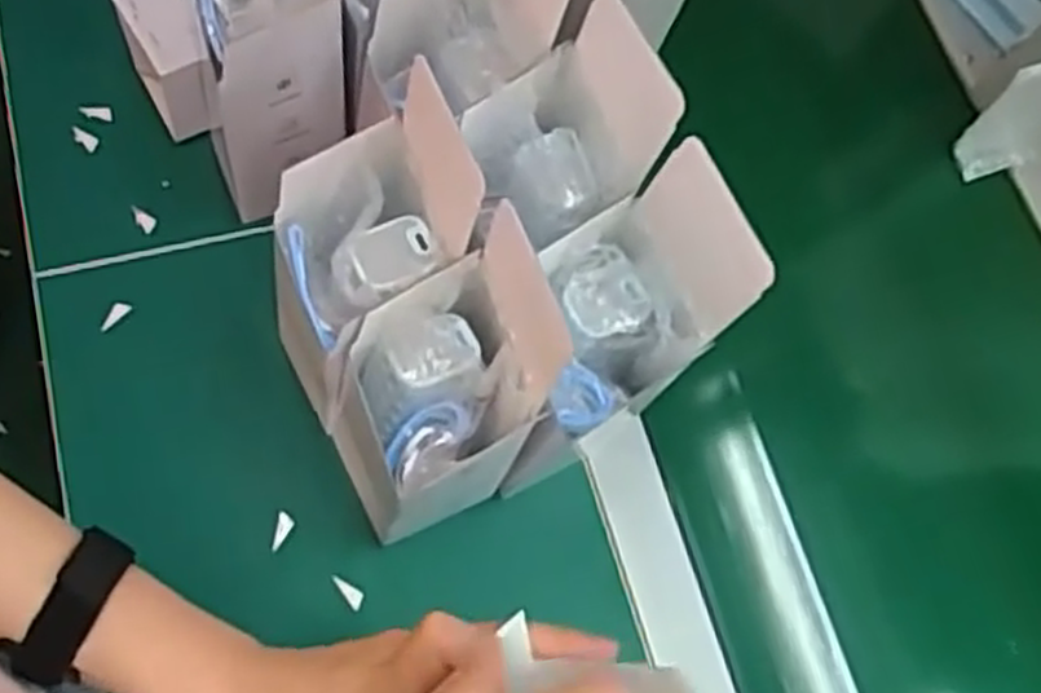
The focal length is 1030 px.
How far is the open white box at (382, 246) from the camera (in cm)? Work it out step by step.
Edge pixels: (422, 62), (323, 425)
Actual size ≈ 17.3 cm
Size in pixels = √((422 - 323)² + (425 - 62)²) = 376 px
Depth = focal length · actual size / size in pixels = 1030 · 17.3 / 376 = 47.4 cm
